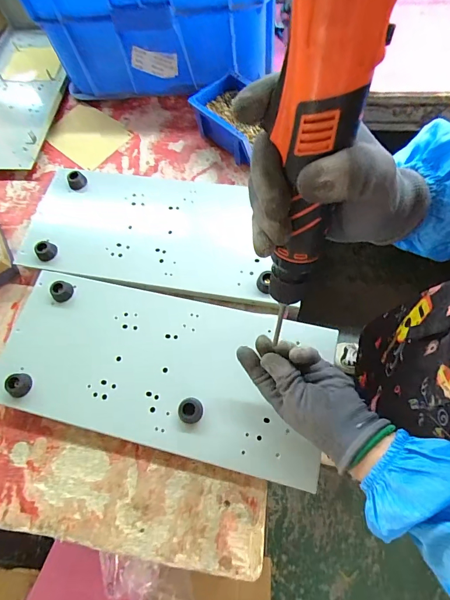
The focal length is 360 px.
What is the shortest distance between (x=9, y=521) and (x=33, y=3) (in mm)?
731

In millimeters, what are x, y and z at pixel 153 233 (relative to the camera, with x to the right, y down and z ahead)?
(-112, -103, 561)

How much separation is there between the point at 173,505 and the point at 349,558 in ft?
2.947

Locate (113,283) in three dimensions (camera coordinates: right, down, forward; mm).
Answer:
(-165, -24, 535)

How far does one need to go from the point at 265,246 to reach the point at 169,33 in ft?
1.739

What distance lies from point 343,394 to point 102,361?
311 mm

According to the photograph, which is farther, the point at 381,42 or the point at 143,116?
the point at 143,116

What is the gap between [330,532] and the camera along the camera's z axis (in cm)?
108.4

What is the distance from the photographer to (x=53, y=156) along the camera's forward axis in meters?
0.673

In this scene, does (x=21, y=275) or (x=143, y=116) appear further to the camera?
(x=143, y=116)

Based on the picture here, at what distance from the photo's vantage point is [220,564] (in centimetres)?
40.5

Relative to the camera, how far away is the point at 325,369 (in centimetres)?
38.7

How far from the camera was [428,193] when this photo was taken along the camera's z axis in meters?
0.264

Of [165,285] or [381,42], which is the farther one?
[165,285]

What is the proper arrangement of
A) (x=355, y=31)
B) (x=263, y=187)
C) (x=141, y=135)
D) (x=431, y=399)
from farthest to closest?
(x=141, y=135), (x=431, y=399), (x=263, y=187), (x=355, y=31)

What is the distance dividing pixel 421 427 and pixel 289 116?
0.432m

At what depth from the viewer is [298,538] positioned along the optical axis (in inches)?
42.87

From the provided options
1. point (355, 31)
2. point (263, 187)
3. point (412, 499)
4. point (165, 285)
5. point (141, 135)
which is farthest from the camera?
point (141, 135)

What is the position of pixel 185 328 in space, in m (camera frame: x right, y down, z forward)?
(-0.055, 0.039, 0.498)

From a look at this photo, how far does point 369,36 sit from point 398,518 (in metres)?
0.322

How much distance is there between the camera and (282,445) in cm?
43.2

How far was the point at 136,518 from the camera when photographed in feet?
1.414

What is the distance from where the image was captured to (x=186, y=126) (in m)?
0.674
